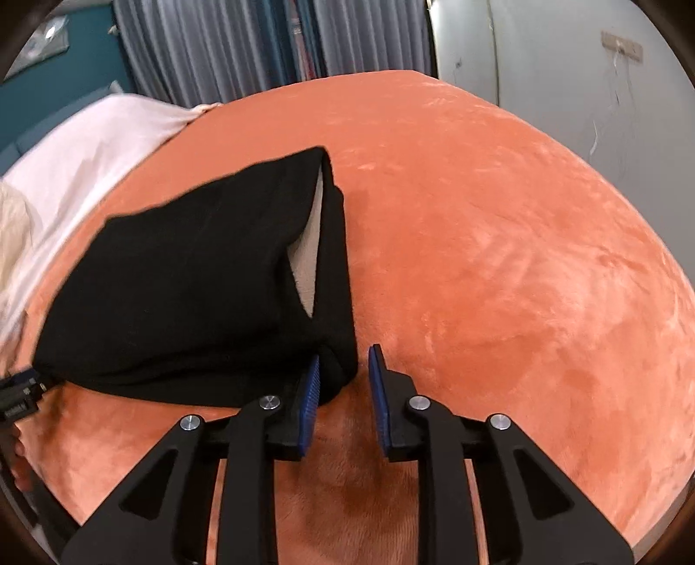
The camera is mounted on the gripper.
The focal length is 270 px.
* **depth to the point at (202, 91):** 1451 millimeters
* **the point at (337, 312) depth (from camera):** 135 millimeters
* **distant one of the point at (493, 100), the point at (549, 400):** the point at (493, 100)
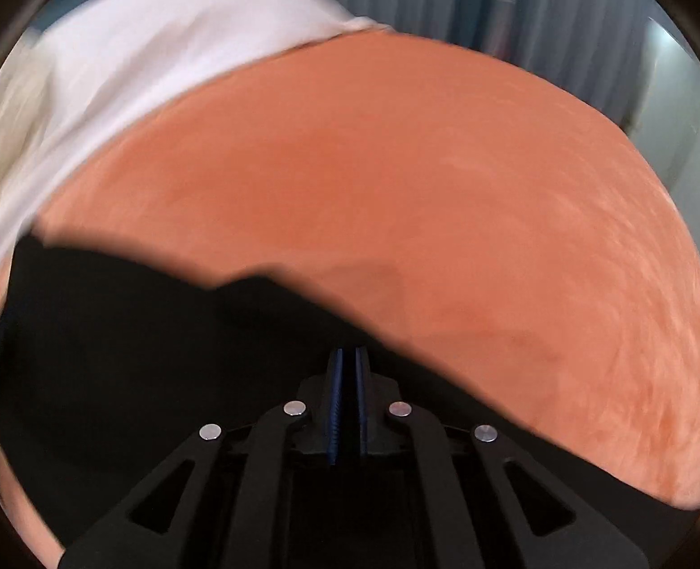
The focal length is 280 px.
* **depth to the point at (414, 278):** 139 millimeters
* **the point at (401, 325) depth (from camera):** 126 millimeters
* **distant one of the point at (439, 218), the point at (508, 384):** the point at (439, 218)
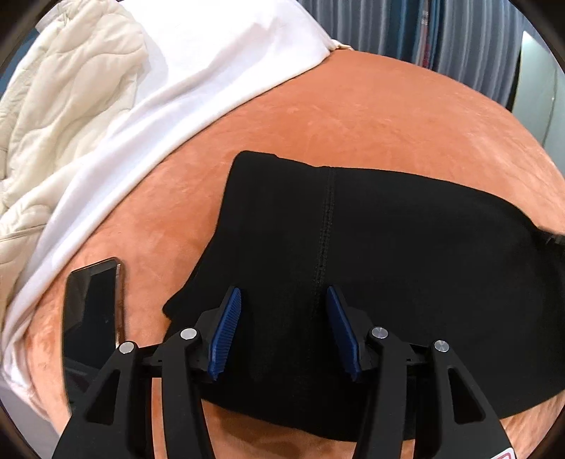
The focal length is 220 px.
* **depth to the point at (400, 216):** 139 millimeters
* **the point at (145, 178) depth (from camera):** 223 millimeters
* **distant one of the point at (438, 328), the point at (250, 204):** the point at (250, 204)
